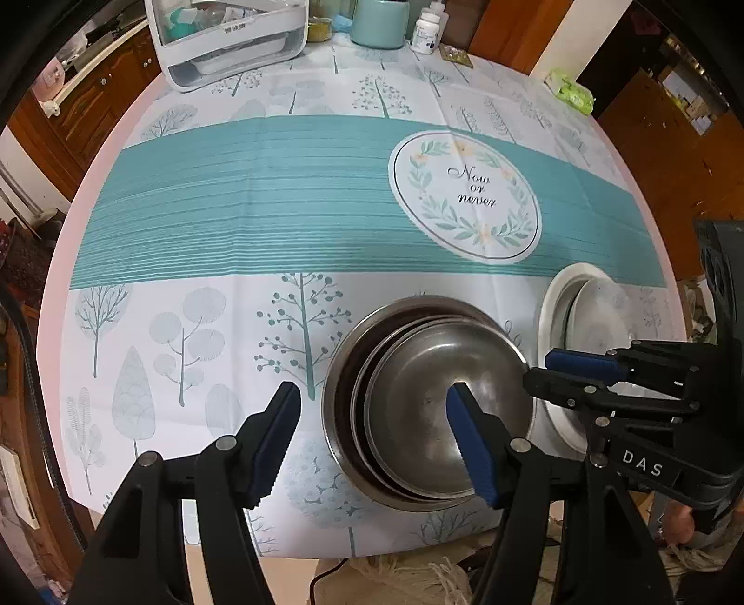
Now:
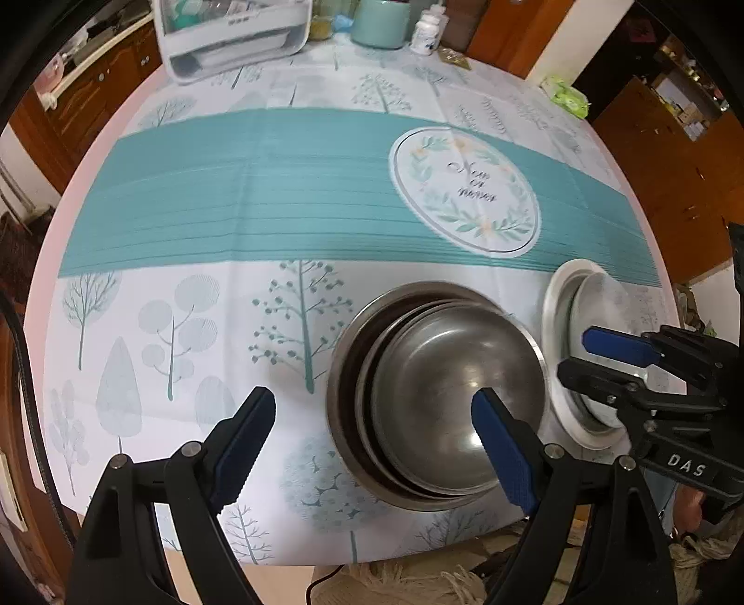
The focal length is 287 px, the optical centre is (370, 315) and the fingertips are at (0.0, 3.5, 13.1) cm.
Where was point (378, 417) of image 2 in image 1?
[370, 424]
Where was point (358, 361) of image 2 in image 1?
[355, 370]
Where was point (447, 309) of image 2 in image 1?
[438, 325]
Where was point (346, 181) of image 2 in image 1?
[346, 191]
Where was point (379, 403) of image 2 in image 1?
[371, 411]
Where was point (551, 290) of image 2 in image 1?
[549, 296]
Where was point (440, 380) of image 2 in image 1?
[430, 391]
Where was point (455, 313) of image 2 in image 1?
[446, 329]
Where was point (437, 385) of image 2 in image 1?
[427, 395]
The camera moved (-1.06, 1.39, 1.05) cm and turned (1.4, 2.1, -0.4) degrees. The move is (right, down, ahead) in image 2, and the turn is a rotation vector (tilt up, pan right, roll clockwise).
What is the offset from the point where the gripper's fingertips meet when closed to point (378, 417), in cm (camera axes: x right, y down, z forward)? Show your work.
In image 1: (370, 424)
Lens distortion: too large to triangulate
Depth ≈ 14.1 cm
Right of the camera ≈ 0.4 cm
Down from the camera ≈ 5.2 cm
From the fingertips = (right, down, depth) - fingertips = (0.4, 5.2, 14.1) - (0.0, 3.5, 13.1) = (0.4, 1.7, 1.0) cm
Between the fingers? no
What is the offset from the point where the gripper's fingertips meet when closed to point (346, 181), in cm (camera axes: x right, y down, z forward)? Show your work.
In image 1: (346, 191)
Lens distortion: too large to triangulate
Depth ≈ 26.3 cm
Right of the camera ≈ -2.4 cm
Down from the camera ≈ -13.4 cm
From the fingertips = (right, down, depth) - fingertips = (-2.4, -13.4, 26.3) - (0.0, 3.5, 13.1) = (-2.4, -16.9, 13.2) cm
Between the fingers? no
